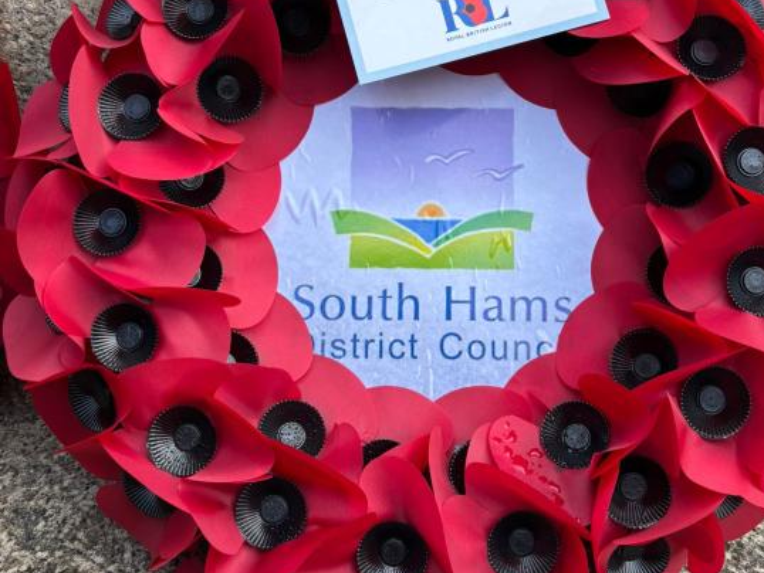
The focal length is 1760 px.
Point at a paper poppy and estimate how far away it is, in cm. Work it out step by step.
Location: (104, 233)
Edges: (20, 216), (200, 254)
Apparent size = sqrt((200 - 20)^2 + (254 - 216)^2) = 184 px
Physical size: about 9.0 cm
Distance = focal length * physical size / apparent size = 1760 * 9.0 / 184 = 86.1 cm
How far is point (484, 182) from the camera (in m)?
0.893
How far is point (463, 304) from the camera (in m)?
0.885
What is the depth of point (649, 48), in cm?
85.8
